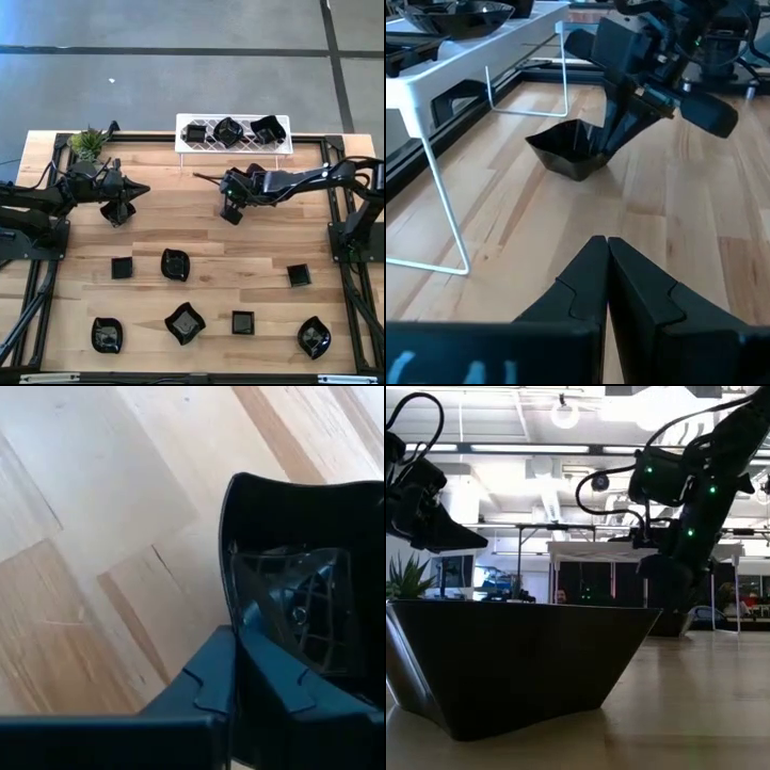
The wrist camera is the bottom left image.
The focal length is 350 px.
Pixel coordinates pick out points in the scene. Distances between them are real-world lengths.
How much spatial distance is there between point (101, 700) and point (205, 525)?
0.256 feet

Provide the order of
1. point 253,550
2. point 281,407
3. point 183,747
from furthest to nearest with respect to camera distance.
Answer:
point 281,407
point 253,550
point 183,747

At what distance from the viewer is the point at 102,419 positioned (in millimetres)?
140

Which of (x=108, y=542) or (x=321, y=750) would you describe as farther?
(x=108, y=542)

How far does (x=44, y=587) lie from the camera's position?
128 mm

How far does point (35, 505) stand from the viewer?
0.429 feet

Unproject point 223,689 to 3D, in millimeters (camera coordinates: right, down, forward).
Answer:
(6, 21, 65)

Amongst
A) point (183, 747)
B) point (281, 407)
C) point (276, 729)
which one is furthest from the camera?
point (281, 407)

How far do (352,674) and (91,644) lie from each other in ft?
0.326

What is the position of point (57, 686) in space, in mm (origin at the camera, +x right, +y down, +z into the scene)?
(-48, 39, 125)

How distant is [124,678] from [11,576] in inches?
2.17

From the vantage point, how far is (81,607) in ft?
0.426

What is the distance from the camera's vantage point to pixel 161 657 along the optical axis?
0.134 meters

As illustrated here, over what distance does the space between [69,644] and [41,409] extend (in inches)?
3.57

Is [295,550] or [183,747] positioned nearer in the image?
[183,747]

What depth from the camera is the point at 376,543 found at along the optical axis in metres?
0.132

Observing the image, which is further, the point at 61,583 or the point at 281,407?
the point at 281,407

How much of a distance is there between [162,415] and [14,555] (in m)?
0.081

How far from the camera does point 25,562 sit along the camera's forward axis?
128 mm

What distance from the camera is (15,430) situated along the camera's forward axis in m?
0.133

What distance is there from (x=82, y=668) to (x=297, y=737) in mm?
93

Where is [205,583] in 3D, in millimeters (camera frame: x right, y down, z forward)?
(6, 2, 141)

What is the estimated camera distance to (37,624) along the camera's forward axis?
0.414 ft
